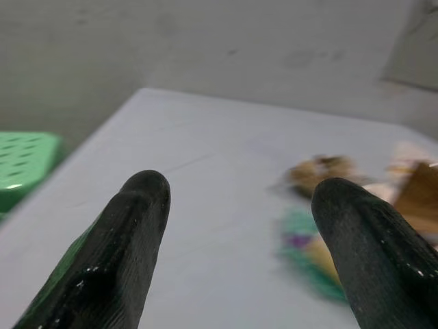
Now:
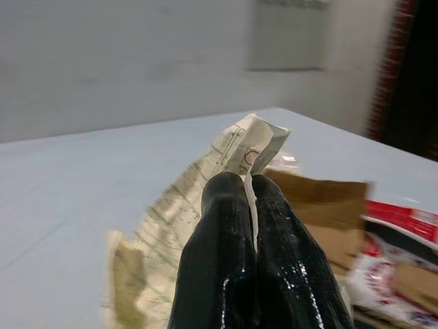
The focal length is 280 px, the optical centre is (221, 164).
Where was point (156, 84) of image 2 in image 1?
[284, 71]
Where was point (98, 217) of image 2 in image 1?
[238, 159]
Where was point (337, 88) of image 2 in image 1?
out of view
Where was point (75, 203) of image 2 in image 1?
[217, 143]
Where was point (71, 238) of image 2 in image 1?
[219, 167]
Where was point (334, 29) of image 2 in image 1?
out of view
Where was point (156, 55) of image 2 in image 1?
[293, 44]
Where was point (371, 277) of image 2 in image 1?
out of view
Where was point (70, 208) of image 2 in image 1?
[213, 145]
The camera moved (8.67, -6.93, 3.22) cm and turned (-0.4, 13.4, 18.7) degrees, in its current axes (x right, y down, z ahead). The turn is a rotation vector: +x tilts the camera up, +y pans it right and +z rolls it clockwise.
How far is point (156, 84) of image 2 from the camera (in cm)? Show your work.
Match in image 1: (284, 71)
Lens distortion: small
Corrected for the turn = (284, 71) rotated by (0.4, -13.4, -18.7) degrees = (186, 65)
Disparity in x = 186 - 156 = 30 px
Pixels from centre = 186 - 221 = -35 px
Depth = (focal length × move right - pixels from centre × move ahead) / disparity = (280 × 8.67 - (-35) × 3.22) / 30 = (2427.6 - (-112.7)) / 30 = 2540.3 / 30 = 84.7 cm
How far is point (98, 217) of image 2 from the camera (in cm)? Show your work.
Match in image 1: (238, 159)
Lens distortion: small
Corrected for the turn = (238, 159) rotated by (0.4, -13.4, -18.7) degrees = (170, 162)
Disparity in x = 170 - 98 = 72 px
Pixels from centre = 170 - 221 = -51 px
Depth = (focal length × move right - pixels from centre × move ahead) / disparity = (280 × 8.67 - (-51) × 3.22) / 72 = (2427.6 - (-164.22)) / 72 = 2591.82 / 72 = 36.0 cm
